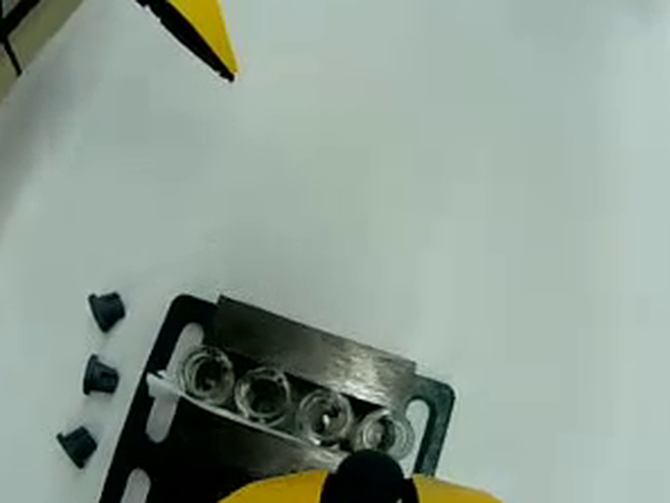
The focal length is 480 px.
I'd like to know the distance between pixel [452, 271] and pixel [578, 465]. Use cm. 12.2
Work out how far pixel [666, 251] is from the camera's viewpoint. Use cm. 25.5
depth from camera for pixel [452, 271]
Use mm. 235
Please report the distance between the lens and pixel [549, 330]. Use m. 0.228
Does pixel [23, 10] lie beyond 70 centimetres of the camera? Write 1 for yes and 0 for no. 1
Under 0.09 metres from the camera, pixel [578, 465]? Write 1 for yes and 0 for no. 0
